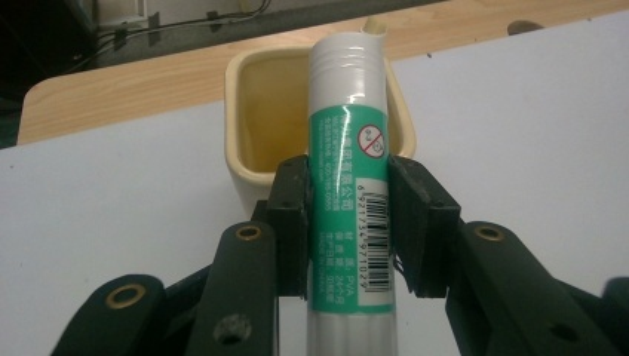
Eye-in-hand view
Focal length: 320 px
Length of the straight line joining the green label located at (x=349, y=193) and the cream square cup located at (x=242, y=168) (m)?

0.055 m.

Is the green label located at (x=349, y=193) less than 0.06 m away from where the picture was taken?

No.

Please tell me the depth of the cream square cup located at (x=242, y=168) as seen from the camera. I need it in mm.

130 mm.

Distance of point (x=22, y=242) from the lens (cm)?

22.6 cm.

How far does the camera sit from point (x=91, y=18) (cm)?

129.1 cm.

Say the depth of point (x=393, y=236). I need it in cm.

9.4 cm.

